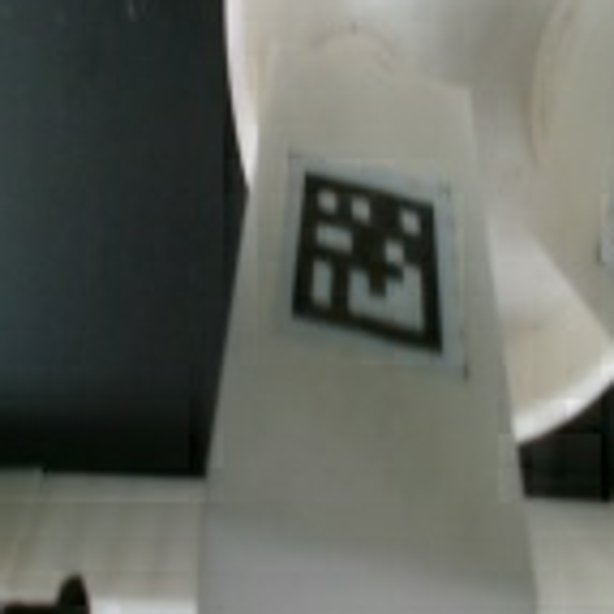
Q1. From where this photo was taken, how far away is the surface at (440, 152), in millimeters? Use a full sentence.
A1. From where the picture was taken, the surface at (440, 152) is about 106 mm away.

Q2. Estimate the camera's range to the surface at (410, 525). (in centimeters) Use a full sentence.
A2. The distance from the camera to the surface at (410, 525) is 7.1 cm.

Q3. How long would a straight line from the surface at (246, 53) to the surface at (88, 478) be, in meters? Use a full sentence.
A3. The Euclidean distance from the surface at (246, 53) to the surface at (88, 478) measures 0.082 m.

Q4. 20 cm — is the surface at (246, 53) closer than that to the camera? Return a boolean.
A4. True

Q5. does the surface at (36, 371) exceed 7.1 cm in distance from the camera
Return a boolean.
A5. True

